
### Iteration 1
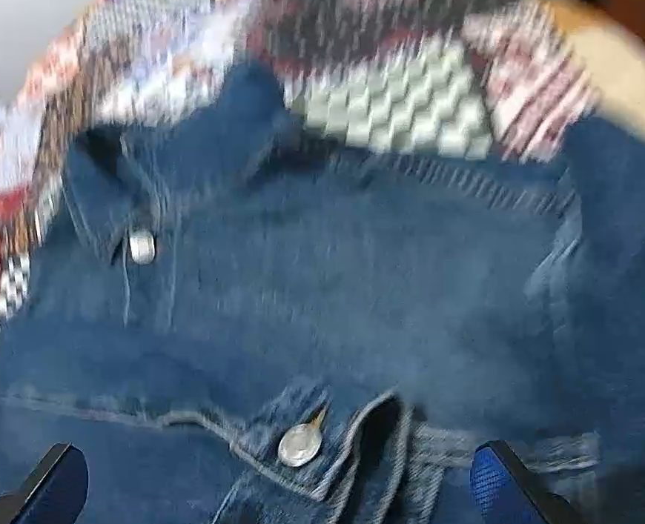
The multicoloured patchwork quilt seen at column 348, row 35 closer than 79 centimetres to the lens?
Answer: Yes
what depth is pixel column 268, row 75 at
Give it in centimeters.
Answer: ~28.8 centimetres

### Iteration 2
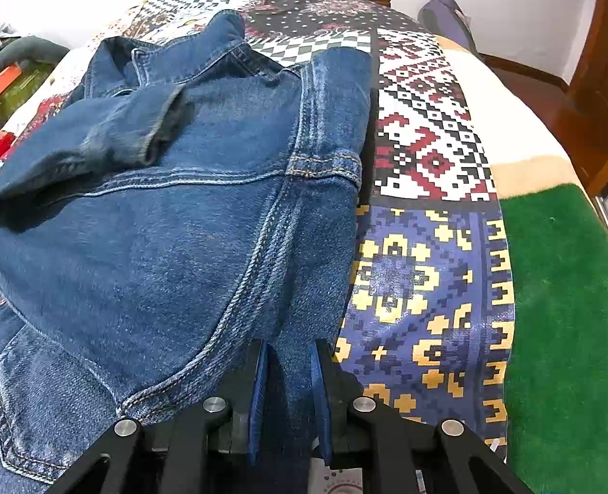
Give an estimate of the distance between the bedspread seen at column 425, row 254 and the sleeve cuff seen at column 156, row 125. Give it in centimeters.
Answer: ~17.2 centimetres
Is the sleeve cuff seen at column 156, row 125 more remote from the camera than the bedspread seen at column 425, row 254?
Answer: Yes
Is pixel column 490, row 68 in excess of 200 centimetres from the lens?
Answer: No
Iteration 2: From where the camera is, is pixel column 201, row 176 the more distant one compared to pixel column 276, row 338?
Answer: Yes
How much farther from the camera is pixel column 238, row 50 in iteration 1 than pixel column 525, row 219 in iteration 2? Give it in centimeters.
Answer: 25.6 centimetres
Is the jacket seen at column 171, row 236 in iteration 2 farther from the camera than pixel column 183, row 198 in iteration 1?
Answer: No
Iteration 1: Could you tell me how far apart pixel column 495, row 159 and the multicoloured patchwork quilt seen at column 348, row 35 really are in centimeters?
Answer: ~19.8 centimetres
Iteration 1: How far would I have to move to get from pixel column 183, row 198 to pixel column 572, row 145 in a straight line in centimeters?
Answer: ~23.6 centimetres
